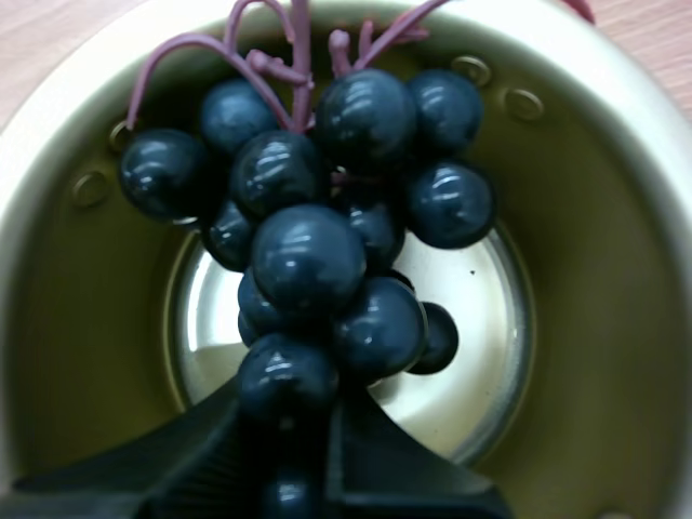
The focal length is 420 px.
Question: Depth estimate for the grapes near (315, 249), please. Roughly is fine. Say it as you would aloud.
Answer: eight centimetres

Question: How much more depth does point (526, 303) have than point (159, 136)? Roughly is fine. Say it as you would aloud.
Answer: five centimetres

Question: Between the pot near (606, 184) and point (108, 355), what's closest to the camera?
Answer: the pot near (606, 184)

Question: Can you tell how far point (643, 403) is from the camera? Roughly is fine. Say it as you would aloud.
Answer: nine centimetres

Question: Give the depth of point (488, 448) relative to the camera. Roughly is fine. Say it as you would aloud.
Answer: fourteen centimetres

Question: Estimate depth: point (1, 313). Roughly is fine. Say it as you would aloud.
Answer: nine centimetres

